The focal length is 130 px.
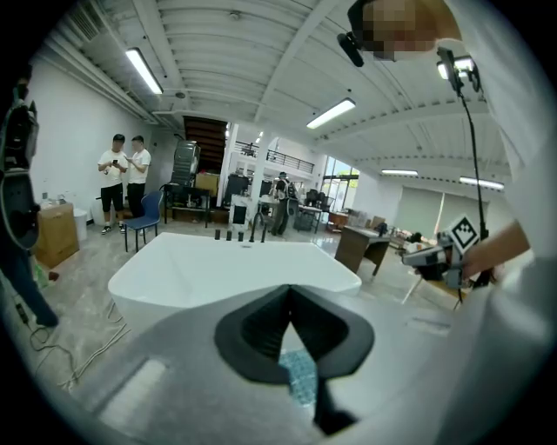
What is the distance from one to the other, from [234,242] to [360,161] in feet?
16.057

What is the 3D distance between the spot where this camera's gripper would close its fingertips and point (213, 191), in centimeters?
336.8

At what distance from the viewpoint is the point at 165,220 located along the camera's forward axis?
224.3cm

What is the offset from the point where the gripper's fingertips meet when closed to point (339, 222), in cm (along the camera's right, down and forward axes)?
(189.5, -0.2, 417.3)

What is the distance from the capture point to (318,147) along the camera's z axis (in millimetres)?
3561

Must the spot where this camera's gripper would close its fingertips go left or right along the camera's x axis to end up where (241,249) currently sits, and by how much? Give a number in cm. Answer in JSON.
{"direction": "left", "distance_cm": 36.0}

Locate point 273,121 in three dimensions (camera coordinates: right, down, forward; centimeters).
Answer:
(-26.3, -257.3, 288.1)

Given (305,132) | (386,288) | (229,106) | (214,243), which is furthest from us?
(305,132)

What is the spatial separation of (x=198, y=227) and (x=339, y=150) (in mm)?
4606

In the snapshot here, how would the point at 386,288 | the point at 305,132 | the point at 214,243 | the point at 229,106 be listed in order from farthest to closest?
1. the point at 305,132
2. the point at 229,106
3. the point at 386,288
4. the point at 214,243

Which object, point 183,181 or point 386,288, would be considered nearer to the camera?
point 386,288

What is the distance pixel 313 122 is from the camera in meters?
2.164

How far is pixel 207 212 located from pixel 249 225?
3.395ft

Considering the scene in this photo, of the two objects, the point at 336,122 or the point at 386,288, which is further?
the point at 336,122

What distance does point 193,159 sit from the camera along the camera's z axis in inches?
108.61

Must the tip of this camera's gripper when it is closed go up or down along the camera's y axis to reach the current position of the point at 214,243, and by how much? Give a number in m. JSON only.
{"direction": "down", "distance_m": 0.129}

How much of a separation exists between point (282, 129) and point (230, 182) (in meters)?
1.955

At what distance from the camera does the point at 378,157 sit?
135.50 inches

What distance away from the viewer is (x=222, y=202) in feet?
11.059

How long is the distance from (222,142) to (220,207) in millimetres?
2047

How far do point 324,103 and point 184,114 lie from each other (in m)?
3.191

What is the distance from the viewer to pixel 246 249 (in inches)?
41.79

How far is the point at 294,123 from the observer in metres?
2.834

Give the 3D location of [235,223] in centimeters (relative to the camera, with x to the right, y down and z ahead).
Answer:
(-108.0, 5.3, 282.0)

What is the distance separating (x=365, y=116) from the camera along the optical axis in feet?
6.046

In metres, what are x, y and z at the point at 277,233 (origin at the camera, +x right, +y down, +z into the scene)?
(-0.165, 0.293, 3.191)
